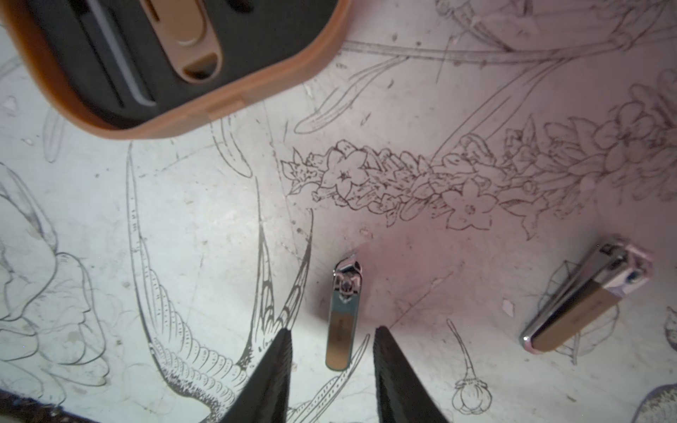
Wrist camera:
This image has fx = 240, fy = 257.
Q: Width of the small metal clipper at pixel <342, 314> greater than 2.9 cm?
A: no
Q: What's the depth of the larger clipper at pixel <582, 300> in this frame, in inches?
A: 3.7 in
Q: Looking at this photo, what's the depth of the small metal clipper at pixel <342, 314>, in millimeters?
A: 104 mm
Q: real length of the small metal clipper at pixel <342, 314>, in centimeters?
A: 5.3 cm
